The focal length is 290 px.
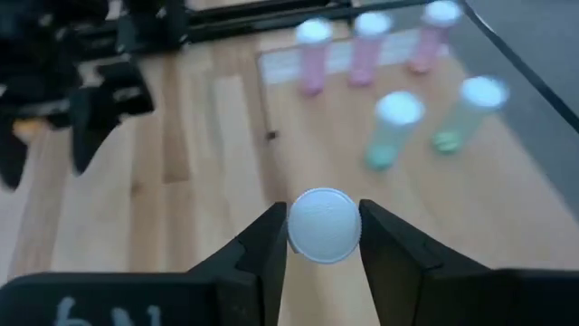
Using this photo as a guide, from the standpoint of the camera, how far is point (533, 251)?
20.1 centimetres

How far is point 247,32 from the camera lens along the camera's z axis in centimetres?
55.8

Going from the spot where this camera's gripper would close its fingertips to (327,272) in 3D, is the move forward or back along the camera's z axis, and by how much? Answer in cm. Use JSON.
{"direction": "forward", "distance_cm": 8.8}

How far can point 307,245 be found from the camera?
0.326 feet

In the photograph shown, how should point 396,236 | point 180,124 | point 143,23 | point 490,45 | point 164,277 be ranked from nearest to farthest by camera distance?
point 164,277
point 396,236
point 180,124
point 143,23
point 490,45

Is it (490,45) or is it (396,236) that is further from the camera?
(490,45)

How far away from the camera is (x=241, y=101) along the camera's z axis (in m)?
0.47

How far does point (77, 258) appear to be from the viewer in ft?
1.14

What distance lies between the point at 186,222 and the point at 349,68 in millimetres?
266

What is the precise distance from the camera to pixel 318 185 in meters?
0.23

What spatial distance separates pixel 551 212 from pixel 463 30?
2.14m

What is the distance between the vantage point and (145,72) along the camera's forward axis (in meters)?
0.51

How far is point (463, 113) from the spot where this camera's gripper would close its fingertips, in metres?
0.16

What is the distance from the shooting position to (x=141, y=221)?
371mm

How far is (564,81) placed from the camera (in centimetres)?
165.9

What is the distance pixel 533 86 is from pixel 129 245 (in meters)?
2.10

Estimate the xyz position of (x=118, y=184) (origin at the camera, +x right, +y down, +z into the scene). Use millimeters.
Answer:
(-240, 27, 399)

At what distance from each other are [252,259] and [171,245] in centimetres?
33.1

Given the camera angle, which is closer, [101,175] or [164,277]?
[164,277]

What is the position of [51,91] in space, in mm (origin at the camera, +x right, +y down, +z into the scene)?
(-227, -68, 272)

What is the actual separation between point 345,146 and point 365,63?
78mm

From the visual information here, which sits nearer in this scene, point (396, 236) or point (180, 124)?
point (396, 236)

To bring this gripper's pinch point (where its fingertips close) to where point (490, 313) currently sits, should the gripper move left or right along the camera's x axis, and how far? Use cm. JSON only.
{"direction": "right", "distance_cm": 1.8}

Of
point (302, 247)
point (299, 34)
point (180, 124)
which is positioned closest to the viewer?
point (302, 247)

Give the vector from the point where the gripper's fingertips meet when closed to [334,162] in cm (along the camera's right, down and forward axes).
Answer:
(2.3, -2.0, 13.1)

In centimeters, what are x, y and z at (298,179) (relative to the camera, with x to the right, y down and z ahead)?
(0.4, 1.2, 23.3)

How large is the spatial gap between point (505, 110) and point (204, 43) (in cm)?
165.2
